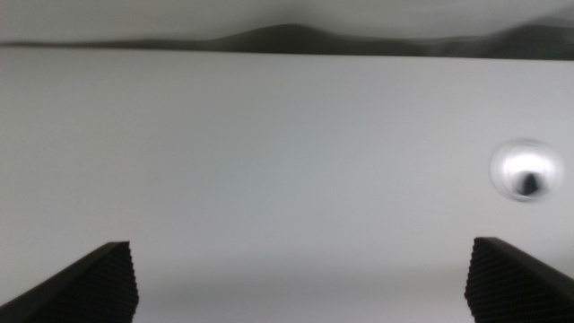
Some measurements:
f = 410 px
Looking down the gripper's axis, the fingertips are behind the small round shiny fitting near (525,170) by 23.8 cm.
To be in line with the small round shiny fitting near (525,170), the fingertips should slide 20.4 cm to the right.
